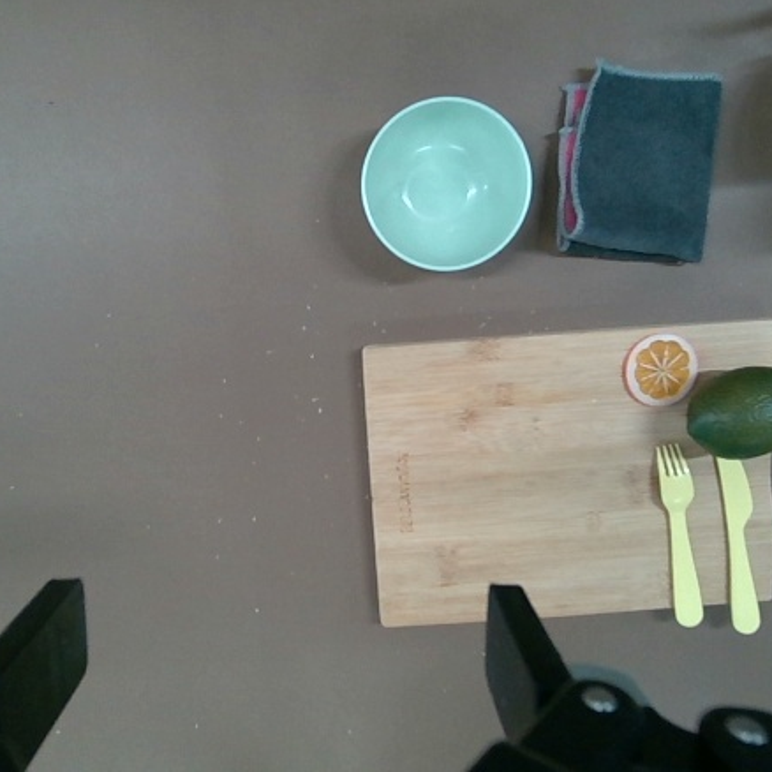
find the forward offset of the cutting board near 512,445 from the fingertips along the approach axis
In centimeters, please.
37.4

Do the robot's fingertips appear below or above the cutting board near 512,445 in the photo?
below

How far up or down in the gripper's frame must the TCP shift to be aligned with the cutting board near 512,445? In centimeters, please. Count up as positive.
-5.8

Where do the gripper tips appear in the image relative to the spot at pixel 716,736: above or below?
above

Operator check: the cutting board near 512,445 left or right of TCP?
right

